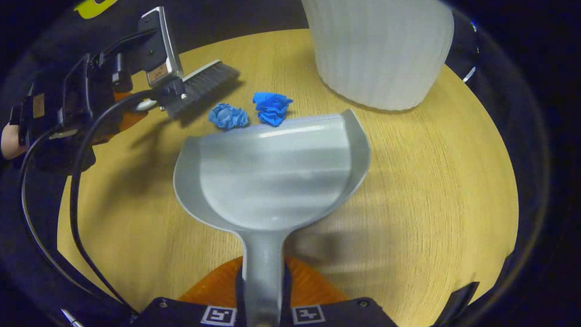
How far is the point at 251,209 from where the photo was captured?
18.2 cm

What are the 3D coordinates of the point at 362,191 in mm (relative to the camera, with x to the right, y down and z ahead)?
(77, 33, 189)

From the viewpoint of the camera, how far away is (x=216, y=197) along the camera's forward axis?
193mm

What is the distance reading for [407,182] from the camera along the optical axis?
0.187 metres

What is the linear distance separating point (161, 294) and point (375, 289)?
0.261 meters

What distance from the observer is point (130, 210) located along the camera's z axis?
207 mm

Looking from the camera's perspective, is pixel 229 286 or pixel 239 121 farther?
pixel 239 121

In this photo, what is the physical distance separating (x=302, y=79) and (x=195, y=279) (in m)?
0.358

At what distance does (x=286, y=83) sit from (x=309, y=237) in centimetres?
25.5

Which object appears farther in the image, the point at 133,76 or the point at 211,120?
the point at 133,76

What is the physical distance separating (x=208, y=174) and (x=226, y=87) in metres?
0.195

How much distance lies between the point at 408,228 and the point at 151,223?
1.048 ft

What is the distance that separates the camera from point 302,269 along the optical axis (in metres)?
0.109

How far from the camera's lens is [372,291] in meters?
0.135

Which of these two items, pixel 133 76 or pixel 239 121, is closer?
pixel 239 121

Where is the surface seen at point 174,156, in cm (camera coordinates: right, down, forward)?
(-17.0, -1.4, 24.2)

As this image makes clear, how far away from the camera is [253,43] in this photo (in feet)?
1.284

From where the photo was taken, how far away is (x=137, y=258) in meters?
0.170

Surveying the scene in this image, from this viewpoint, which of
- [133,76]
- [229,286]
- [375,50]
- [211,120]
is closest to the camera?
[229,286]

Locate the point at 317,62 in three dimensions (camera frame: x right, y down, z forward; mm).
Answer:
(46, -176, 253)

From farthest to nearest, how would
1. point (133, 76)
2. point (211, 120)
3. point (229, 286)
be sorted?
point (133, 76) > point (211, 120) > point (229, 286)

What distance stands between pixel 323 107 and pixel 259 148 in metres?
0.111

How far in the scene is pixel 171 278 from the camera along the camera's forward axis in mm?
158
